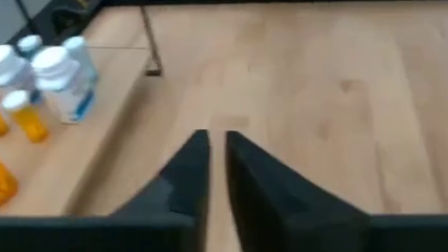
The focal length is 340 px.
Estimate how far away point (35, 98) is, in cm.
43.5
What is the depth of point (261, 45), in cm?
52.1
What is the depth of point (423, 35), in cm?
47.1
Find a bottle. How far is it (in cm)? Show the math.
Location: (65, 86)
Opposite edges: (39, 52), (85, 113)
Size in pixels = √((85 − 39)² + (113 − 52)²) = 76 px
Real size ≈ 8.6 cm
Depth = focal length × real size ÷ size in pixels = 340 × 8.6 ÷ 76 = 38.5 cm
